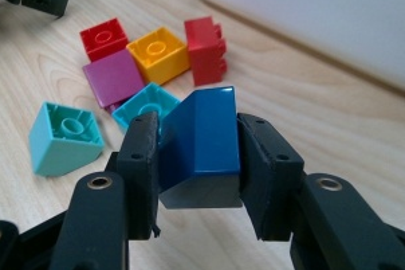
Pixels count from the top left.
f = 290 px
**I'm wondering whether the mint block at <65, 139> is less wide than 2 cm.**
no

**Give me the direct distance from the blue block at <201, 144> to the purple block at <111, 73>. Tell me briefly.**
Approximately 11.3 cm.

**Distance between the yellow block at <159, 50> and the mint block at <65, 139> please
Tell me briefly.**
I get 9.0 cm.

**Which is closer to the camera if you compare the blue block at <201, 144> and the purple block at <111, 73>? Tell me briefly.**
The blue block is nearer.

